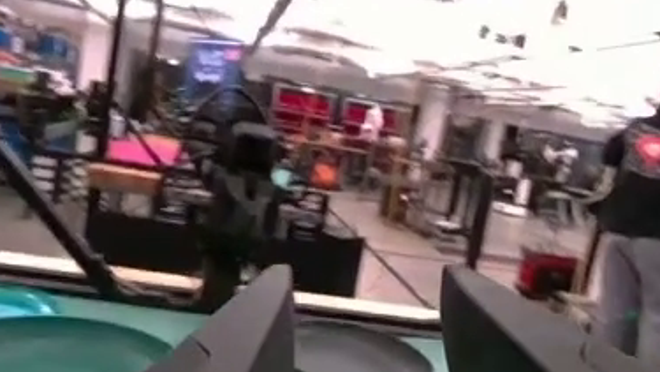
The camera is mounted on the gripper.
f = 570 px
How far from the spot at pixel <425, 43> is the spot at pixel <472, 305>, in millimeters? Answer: 5156 millimeters
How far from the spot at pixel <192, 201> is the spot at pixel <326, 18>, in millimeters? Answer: 4610 millimeters
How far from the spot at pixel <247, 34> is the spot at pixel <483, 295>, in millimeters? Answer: 4871 millimeters
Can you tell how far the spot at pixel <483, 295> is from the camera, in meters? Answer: 0.091 meters
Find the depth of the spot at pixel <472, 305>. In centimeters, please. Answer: 9.2 centimeters
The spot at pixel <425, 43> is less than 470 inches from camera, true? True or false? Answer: true
